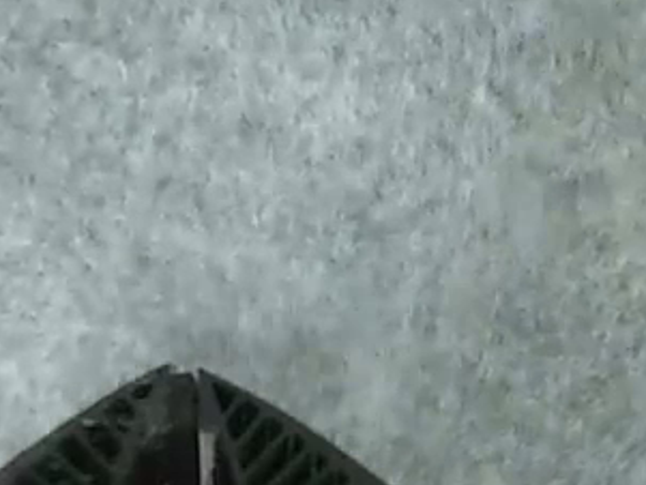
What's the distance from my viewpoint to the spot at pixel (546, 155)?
About 15.8 cm
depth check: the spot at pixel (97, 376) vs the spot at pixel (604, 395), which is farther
The spot at pixel (604, 395)
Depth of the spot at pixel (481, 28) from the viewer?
About 15.5 cm
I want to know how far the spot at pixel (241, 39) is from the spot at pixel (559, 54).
About 5.2 cm
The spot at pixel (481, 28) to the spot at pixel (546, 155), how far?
About 2.3 cm
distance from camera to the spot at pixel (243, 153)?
About 14.4 cm
